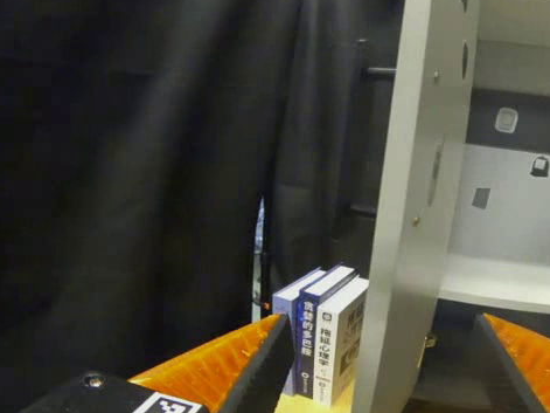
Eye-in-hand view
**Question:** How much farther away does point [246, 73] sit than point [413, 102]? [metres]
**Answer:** ~0.551 meters

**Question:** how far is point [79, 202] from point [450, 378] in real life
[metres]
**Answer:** ~0.610 meters

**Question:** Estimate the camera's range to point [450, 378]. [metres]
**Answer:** ~0.464 meters

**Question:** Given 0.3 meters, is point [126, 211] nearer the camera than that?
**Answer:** no

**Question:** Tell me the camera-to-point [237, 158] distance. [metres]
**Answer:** ~0.751 meters

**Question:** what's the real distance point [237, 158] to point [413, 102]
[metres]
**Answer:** ~0.599 meters

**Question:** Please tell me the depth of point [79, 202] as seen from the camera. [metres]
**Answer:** ~0.505 meters

